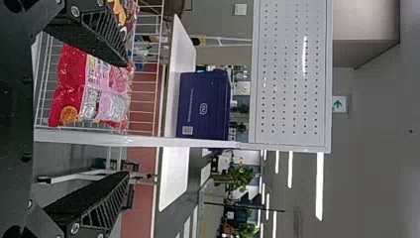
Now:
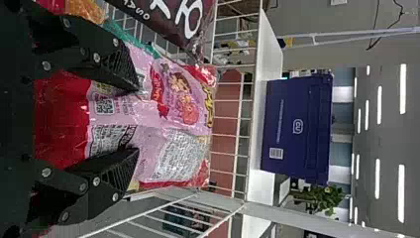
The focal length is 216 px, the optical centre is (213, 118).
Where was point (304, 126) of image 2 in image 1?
[208, 108]
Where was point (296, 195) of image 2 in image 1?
[216, 178]
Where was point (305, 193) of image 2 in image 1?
[223, 175]
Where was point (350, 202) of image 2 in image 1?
[259, 180]
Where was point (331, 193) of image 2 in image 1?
[244, 173]
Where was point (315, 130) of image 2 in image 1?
[215, 111]
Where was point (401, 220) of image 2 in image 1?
[290, 185]
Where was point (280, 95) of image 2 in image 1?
[191, 85]
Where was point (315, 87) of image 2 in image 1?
[215, 80]
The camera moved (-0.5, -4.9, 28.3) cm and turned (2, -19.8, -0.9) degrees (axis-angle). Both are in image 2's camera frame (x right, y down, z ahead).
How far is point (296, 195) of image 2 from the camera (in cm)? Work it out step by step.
In image 1: (216, 178)
Lens distortion: small
Without the rotation = (216, 178) rotated by (-2, 19.8, 0.9) degrees = (294, 191)
Shift in y = 191 - 195 = -4 px, too small to triangulate
Estimated depth ≈ 772.1 cm
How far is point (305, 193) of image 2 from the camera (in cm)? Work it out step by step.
In image 1: (223, 175)
Lens distortion: small
Without the rotation = (223, 175) rotated by (-2, 19.8, 0.9) degrees = (302, 189)
Shift in y = 189 - 193 = -4 px, too small to triangulate
Estimated depth ≈ 774.4 cm
